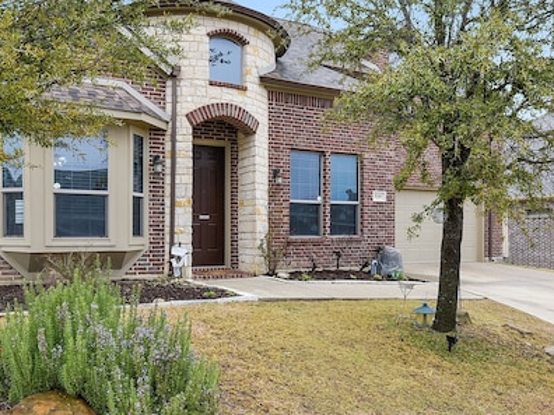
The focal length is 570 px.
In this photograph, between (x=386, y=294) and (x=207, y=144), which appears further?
(x=207, y=144)

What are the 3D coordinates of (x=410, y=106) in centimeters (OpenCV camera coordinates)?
(136, -104, 592)

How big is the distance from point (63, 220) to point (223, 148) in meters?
4.08

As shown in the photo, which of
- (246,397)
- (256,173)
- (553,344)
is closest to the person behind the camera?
(246,397)

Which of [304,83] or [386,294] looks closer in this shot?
[386,294]

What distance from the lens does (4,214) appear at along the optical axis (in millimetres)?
8072

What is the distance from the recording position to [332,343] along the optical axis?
6.00 metres

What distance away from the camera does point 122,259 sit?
889cm

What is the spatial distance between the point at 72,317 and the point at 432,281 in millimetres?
8452

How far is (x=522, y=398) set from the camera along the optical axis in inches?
201

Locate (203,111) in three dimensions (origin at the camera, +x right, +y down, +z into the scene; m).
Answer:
(-1.31, -1.72, 10.08)

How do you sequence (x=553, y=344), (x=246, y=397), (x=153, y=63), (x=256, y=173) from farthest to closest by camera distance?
(x=256, y=173), (x=553, y=344), (x=153, y=63), (x=246, y=397)

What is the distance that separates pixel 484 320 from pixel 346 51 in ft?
12.9

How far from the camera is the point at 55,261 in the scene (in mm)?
8066

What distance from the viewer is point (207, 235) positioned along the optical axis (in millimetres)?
11310

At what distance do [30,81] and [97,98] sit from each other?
4.47m

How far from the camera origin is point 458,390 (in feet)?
16.8

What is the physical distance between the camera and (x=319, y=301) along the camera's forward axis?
8.17 m

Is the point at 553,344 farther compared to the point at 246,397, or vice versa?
the point at 553,344

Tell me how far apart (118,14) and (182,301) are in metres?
3.79

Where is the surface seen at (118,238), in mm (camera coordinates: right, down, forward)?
(-2390, 462, 8534)

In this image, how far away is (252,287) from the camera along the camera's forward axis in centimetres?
907

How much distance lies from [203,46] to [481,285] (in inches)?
262
